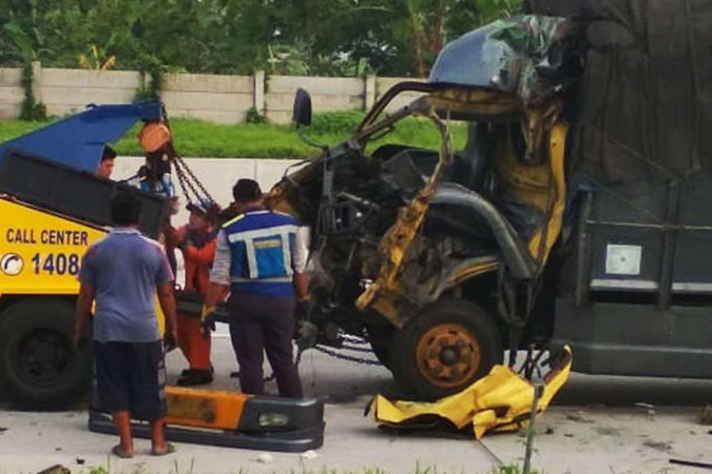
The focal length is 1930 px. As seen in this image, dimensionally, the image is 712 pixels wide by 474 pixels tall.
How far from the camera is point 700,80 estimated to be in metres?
12.5

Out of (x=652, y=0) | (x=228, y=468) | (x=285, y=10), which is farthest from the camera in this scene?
(x=285, y=10)

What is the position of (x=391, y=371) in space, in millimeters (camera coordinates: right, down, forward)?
(242, 908, 13016)

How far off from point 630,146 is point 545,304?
1417 mm

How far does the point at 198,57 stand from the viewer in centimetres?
4673

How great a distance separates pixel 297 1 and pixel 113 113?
110ft

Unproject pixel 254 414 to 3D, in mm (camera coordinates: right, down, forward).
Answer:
(-578, 1014, 10995)

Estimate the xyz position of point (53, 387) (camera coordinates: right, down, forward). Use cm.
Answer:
(-195, 97, 1240)

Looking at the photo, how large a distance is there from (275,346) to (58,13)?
3734 centimetres

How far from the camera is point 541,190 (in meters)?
13.0

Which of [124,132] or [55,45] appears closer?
[124,132]

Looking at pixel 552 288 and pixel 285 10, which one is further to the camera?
pixel 285 10

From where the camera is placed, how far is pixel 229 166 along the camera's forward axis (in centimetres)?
3267

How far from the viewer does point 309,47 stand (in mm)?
48348

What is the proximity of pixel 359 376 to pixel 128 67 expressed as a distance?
32065 mm

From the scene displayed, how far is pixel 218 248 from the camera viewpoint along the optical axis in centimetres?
1166

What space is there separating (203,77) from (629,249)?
2860 cm

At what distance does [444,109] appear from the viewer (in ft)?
42.8

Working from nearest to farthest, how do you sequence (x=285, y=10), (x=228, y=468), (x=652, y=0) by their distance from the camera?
(x=228, y=468)
(x=652, y=0)
(x=285, y=10)

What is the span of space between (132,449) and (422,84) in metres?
3.82

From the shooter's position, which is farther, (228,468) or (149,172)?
(149,172)

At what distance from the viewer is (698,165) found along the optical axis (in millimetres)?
12490

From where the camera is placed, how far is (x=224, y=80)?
133 feet
